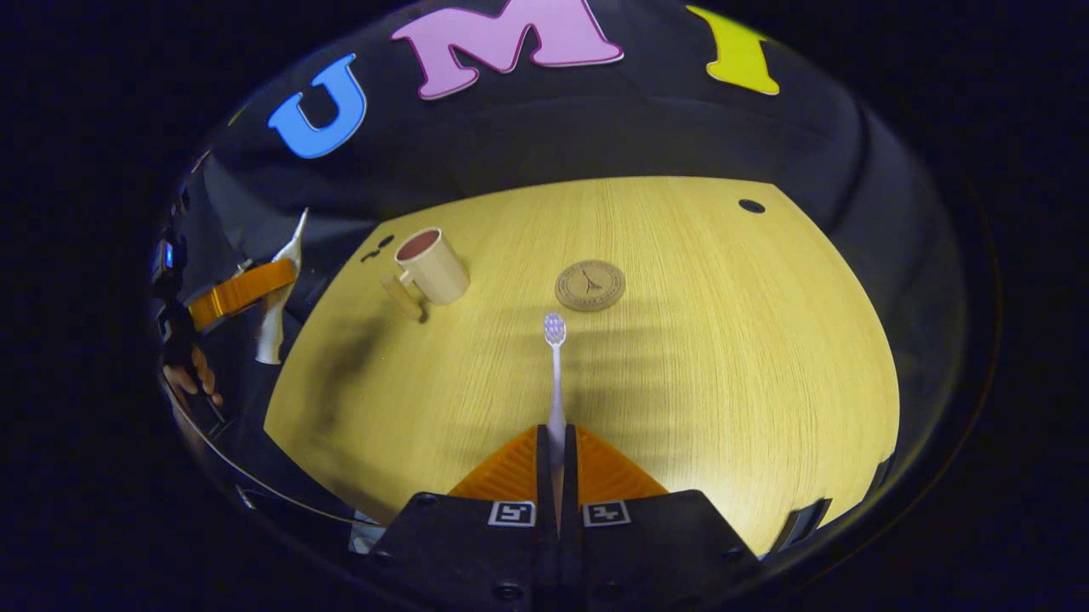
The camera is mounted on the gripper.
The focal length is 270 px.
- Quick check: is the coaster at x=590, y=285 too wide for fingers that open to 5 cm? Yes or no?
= yes
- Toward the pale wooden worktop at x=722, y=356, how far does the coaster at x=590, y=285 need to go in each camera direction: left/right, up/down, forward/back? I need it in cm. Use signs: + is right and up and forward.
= 13.0, -9.3, -10.2
